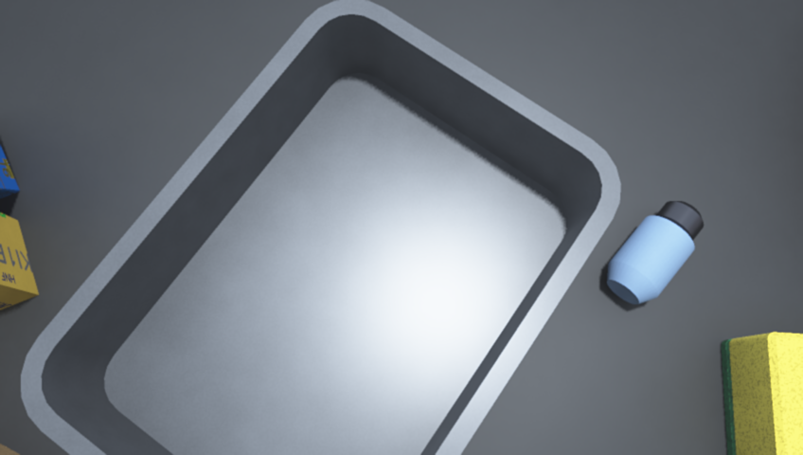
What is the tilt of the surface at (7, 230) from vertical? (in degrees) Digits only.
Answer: 0
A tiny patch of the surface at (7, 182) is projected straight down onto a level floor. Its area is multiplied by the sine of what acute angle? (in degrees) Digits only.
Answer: 0
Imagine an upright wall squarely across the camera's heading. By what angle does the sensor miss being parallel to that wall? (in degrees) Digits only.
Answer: 76
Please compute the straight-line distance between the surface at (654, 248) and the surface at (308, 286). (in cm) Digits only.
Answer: 14.5
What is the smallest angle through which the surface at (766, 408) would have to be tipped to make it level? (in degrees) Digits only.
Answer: 90
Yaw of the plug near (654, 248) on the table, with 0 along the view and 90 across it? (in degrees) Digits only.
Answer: 39
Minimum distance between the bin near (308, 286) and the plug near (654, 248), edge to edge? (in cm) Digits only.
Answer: 1.4
